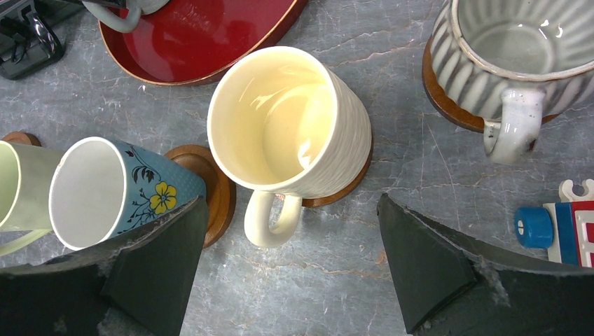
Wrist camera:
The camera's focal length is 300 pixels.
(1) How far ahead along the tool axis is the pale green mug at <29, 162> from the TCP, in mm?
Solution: 98mm
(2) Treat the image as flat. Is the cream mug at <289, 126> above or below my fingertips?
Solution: above
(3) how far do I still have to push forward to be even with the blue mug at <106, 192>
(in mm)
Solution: 62mm
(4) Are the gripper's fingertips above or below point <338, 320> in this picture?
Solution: above
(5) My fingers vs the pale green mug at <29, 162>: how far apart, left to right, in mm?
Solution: left by 245mm
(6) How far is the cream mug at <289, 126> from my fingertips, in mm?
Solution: 128mm
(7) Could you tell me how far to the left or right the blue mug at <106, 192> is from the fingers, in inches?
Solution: left by 6.2in
